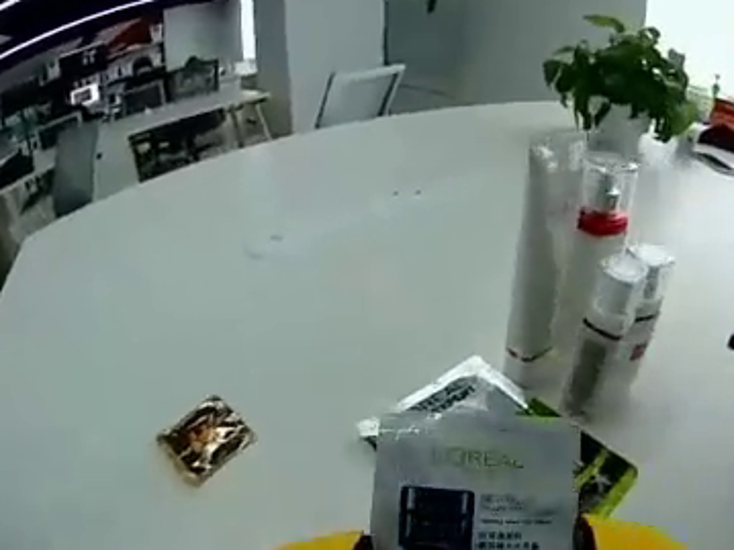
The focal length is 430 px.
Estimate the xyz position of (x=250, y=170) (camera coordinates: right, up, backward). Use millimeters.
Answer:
(-247, 218, -864)

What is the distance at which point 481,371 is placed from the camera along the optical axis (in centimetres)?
32.2

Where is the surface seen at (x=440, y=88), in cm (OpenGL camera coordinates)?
(53.3, 152.0, -324.9)

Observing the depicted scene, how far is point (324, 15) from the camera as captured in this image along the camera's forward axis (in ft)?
8.226

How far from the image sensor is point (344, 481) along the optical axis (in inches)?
10.06

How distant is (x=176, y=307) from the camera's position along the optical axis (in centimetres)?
45.3

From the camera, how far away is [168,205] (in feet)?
2.486

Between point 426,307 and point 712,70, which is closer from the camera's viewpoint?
point 426,307

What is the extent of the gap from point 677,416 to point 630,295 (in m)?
0.133

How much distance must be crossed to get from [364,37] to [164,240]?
2694 mm

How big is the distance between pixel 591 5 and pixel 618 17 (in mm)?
194

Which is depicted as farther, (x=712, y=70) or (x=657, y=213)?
(x=712, y=70)

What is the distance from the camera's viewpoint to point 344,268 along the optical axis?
479mm

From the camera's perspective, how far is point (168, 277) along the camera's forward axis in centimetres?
51.6

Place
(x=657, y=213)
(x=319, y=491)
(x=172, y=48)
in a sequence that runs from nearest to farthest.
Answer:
(x=319, y=491) < (x=657, y=213) < (x=172, y=48)

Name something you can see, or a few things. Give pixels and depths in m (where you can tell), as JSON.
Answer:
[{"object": "gold foil wrapper", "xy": [205, 436], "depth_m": 0.297}, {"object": "potted plant", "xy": [624, 76], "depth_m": 0.764}, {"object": "white table", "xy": [156, 350], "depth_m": 0.392}, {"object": "red-collared pump bottle", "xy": [600, 258]}, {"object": "white tube", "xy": [540, 248], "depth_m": 0.240}, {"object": "dark green packet", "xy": [602, 479], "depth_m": 0.222}]

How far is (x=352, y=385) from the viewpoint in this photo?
0.328 meters

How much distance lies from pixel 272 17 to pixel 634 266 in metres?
2.992
